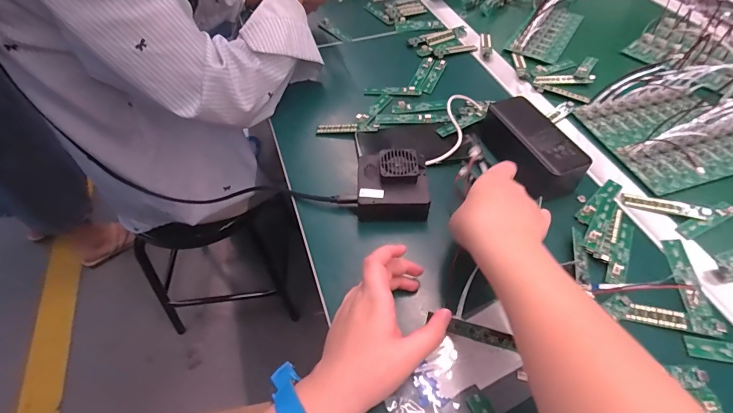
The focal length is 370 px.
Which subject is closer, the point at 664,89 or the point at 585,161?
the point at 585,161

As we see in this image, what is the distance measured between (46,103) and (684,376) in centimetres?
74.5

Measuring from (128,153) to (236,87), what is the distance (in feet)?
0.793

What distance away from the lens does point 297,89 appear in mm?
553

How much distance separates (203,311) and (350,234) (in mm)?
856

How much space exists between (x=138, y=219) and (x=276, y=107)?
37.0 cm

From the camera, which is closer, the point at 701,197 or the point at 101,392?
the point at 701,197

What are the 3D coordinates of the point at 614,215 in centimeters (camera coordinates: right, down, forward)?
(27.1, 1.0, 40.6)

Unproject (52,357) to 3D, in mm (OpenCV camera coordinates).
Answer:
(-894, 430, 1064)

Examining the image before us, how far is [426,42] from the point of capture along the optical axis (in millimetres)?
616

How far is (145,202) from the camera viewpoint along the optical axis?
2.020ft

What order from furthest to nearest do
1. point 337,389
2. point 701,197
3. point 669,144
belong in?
point 669,144 → point 701,197 → point 337,389

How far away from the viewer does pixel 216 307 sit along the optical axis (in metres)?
1.082

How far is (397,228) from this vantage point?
16.39 inches

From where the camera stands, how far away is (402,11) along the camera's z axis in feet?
2.200

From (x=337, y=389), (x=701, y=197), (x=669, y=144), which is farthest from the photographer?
(x=669, y=144)

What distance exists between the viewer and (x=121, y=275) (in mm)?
1116

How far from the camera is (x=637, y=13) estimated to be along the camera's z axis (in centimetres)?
68.8

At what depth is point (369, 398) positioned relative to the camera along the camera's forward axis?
0.275 m

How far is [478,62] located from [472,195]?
347 mm

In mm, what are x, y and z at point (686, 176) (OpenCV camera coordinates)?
(379, -35, 443)

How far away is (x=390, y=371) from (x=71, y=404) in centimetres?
110.1

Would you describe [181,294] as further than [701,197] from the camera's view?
Yes
